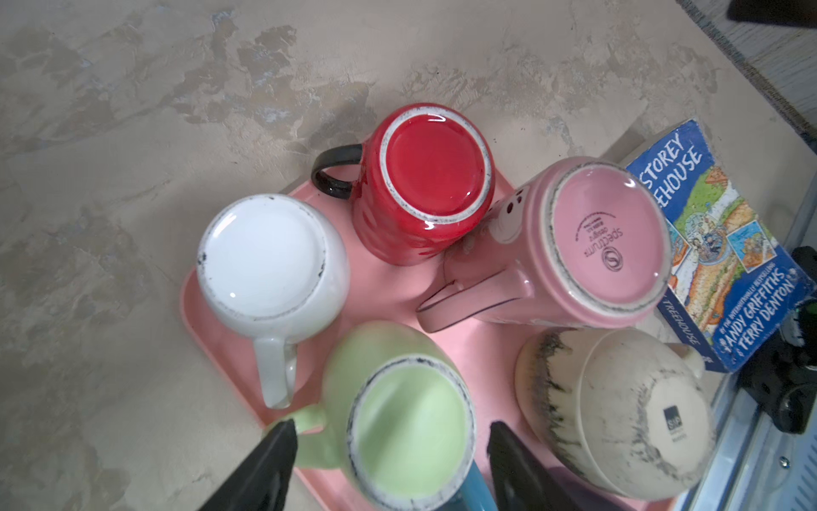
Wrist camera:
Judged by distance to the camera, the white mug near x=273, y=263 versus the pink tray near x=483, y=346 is closer.
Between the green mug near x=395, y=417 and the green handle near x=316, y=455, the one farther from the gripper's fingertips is the green handle.
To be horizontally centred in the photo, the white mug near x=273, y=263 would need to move right.
